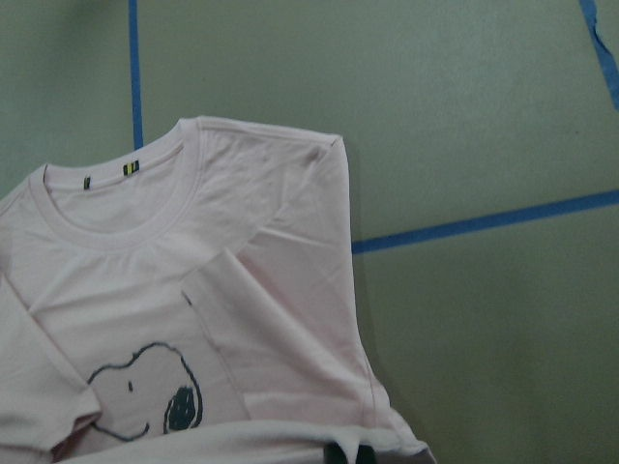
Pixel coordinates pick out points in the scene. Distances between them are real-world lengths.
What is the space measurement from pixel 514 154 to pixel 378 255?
126mm

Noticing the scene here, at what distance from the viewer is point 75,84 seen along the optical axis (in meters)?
0.465

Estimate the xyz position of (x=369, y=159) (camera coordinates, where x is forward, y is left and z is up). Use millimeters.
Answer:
(362, -48, 57)

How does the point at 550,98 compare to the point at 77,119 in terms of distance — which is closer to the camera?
the point at 550,98

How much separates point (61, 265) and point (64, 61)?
22.6 cm

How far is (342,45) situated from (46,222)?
0.321m

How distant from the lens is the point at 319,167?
1.184ft

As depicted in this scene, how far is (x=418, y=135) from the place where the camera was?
1.170ft

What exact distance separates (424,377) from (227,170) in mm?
229

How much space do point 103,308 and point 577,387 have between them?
369 millimetres

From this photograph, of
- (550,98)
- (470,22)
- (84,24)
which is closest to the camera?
(550,98)

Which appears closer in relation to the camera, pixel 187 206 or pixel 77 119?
pixel 187 206

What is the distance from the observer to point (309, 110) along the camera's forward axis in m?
0.386

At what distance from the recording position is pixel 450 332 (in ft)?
1.048

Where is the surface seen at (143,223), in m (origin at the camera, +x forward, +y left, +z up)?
(0.398, 0.149, 0.006)

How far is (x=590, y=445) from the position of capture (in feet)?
0.928

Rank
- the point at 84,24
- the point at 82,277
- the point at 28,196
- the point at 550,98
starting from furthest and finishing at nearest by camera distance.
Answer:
the point at 84,24, the point at 28,196, the point at 82,277, the point at 550,98

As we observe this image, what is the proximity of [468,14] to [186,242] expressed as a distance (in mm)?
302

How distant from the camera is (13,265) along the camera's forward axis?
1.400 ft

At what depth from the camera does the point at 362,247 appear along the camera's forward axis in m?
0.348

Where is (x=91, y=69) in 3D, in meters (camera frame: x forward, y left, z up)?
(0.464, 0.228, 0.168)

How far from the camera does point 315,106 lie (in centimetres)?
38.6
